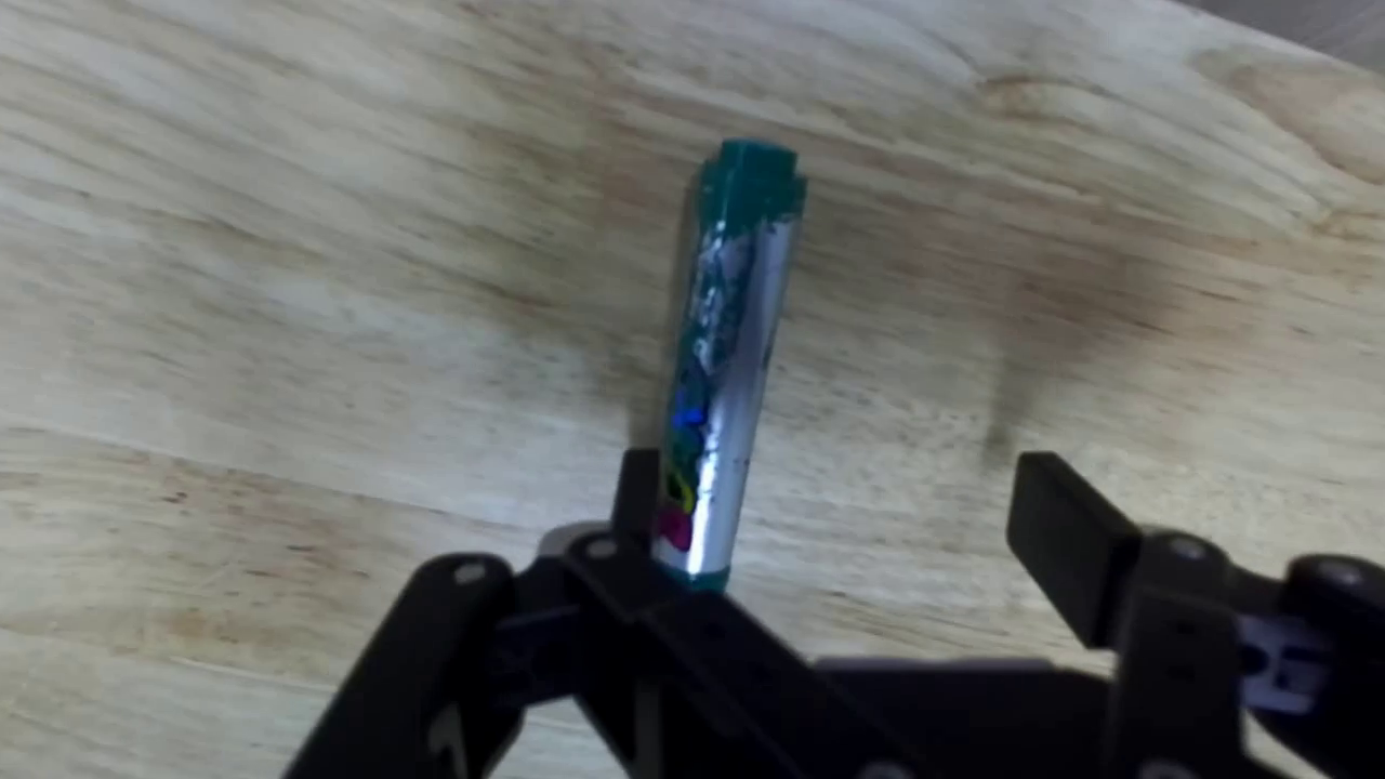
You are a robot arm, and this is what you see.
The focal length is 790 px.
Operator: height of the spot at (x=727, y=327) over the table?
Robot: 17 mm
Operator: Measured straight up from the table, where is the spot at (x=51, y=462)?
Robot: 0 mm
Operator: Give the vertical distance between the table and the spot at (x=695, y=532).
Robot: 15 mm
